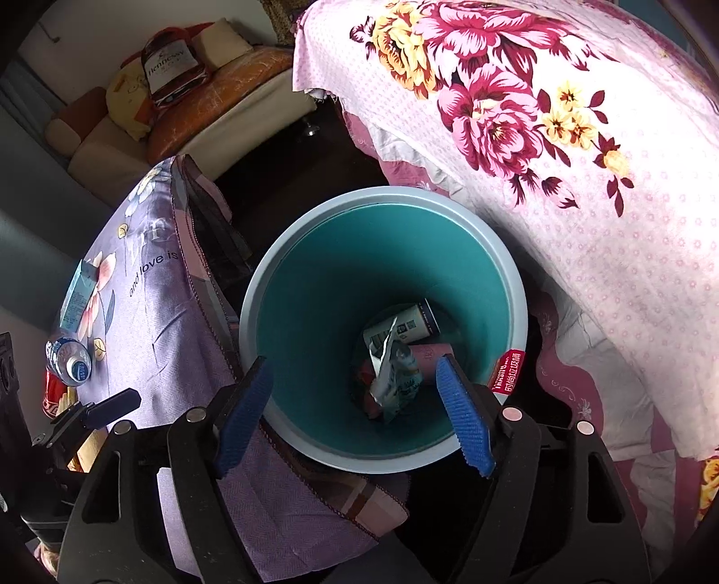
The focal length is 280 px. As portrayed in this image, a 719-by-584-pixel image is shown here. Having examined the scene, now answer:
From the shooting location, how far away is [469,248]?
0.725ft

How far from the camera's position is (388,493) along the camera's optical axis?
7.88 inches

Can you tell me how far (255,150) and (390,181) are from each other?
0.867 metres

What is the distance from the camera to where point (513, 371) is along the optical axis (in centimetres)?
15.2

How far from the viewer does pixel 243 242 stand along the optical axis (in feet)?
2.083

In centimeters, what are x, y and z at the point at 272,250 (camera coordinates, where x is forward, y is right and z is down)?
(25.3, -7.8, -3.7)

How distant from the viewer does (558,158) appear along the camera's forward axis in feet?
0.492

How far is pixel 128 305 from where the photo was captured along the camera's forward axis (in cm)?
23.3

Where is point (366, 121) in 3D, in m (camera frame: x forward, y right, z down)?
(0.457, 0.022, -0.319)

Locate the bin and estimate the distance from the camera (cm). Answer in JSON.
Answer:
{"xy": [512, 287], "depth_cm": 17.5}

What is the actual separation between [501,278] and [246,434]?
0.192 meters

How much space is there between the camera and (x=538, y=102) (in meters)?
0.134

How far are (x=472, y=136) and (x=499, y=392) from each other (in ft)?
0.750

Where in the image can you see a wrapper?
(396, 373)

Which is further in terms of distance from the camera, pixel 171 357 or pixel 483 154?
pixel 483 154

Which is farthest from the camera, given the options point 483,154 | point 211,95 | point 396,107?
point 211,95

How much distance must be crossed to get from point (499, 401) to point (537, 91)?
0.220 meters

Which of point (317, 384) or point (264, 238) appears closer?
point (317, 384)

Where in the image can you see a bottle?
(69, 356)

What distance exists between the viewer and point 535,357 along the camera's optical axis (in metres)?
0.409
